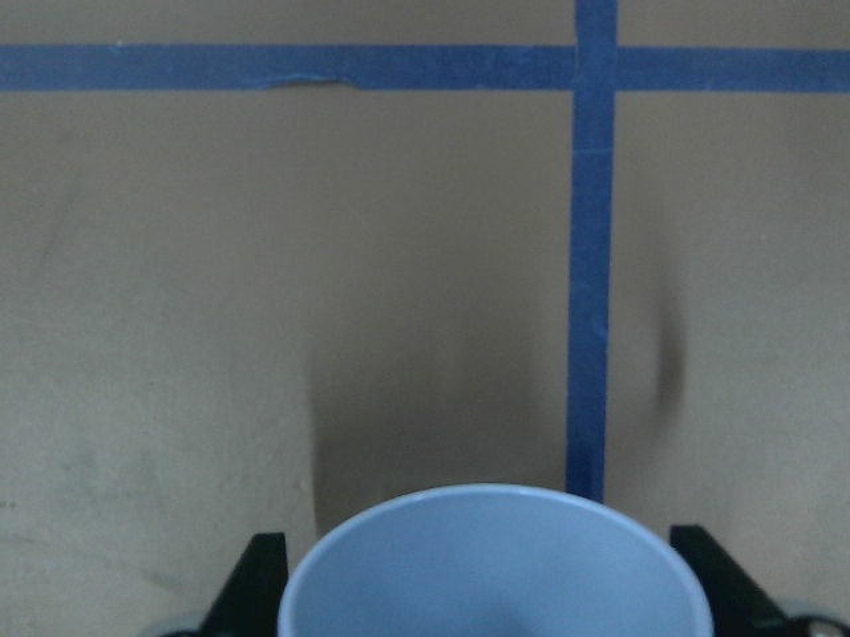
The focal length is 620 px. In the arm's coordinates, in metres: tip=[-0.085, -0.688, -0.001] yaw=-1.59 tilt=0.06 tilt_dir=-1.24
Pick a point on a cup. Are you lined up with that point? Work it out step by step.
Cup: at (470, 560)
Where the gripper would land: (473, 542)
Error right in the picture: about -0.002 m
Error up in the picture: about 0.001 m
Picture right, in the arm's axes = (cos(yaw), sin(yaw)) = (cos(-1.59), sin(-1.59)) = (-0.019, -1.000)
Picture up, in the arm's axes = (-sin(yaw), cos(yaw)) = (1.000, -0.019)
Move = error right * picture right + error up * picture up = -0.002 * (-0.019, -1.000) + 0.001 * (1.000, -0.019) = (0.001, 0.002) m
New position = tip + move = (-0.085, -0.688) + (0.001, 0.002) = (-0.084, -0.686) m
Distance to move = sqrt(0.001^2 + 0.002^2) = 0.002 m
Lined up (within 0.02 m)? 0.002 < 0.02, so yes
